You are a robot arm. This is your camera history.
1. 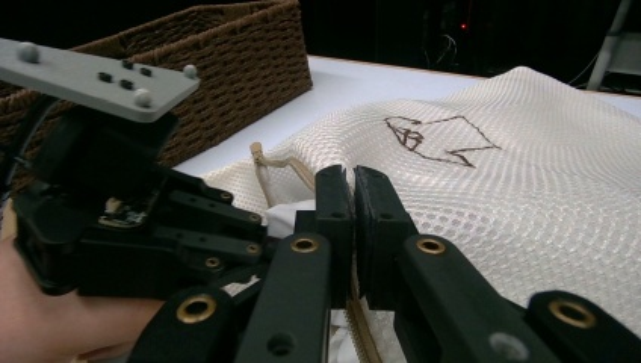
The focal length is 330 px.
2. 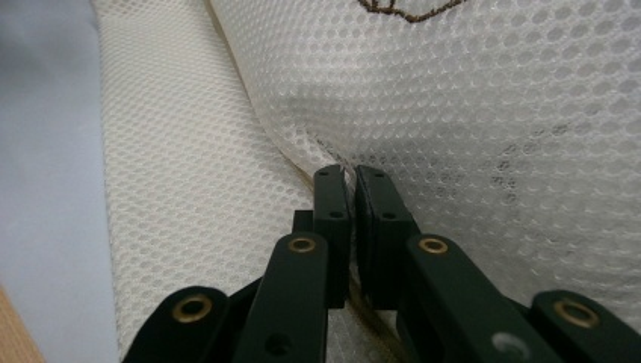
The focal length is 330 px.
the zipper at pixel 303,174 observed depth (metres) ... 0.113
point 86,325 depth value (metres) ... 0.108
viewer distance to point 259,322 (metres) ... 0.049
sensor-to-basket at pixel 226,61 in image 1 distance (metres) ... 0.384
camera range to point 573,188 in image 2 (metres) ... 0.072
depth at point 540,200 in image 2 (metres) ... 0.076
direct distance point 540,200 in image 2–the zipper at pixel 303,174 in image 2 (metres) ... 0.068
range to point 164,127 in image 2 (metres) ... 0.152
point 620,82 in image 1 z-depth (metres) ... 1.320
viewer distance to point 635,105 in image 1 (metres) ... 0.337
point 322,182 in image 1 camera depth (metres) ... 0.103
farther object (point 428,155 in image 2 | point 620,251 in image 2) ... point 428,155 in image 2
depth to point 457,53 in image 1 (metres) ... 1.734
